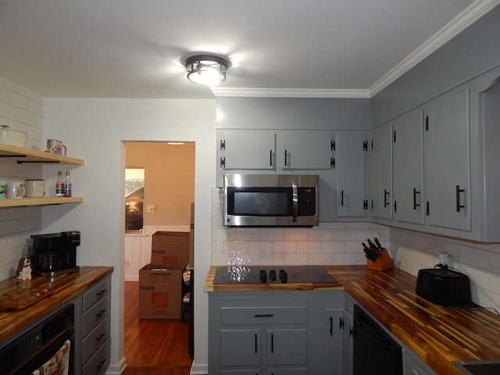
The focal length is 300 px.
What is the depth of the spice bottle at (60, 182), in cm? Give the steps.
Endpoints: (59, 171), (59, 197)
True size ≈ 22.1 cm
Size in pixels = 197 − 171 = 26 px
Distance = focal length × true size ÷ size in pixels = 300 × 22.1 ÷ 26 = 255.0 cm
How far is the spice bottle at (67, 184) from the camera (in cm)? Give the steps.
Endpoints: (67, 171), (67, 197)
True size ≈ 22.5 cm
Size in pixels = 197 − 171 = 26 px
Distance = focal length × true size ÷ size in pixels = 300 × 22.5 ÷ 26 = 259.6 cm
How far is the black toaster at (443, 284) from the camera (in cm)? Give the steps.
Endpoints: (415, 287), (470, 286)
True size ≈ 33.1 cm
Size in pixels = √((470 − 415)² + (287 − 286)²) = 55 px
Distance = focal length × true size ÷ size in pixels = 300 × 33.1 ÷ 55 = 180.5 cm
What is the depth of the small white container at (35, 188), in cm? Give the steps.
Endpoints: (24, 188), (44, 188)
True size ≈ 15.6 cm
Size in pixels = 44 − 24 = 20 px
Distance = focal length × true size ÷ size in pixels = 300 × 15.6 ÷ 20 = 234.0 cm
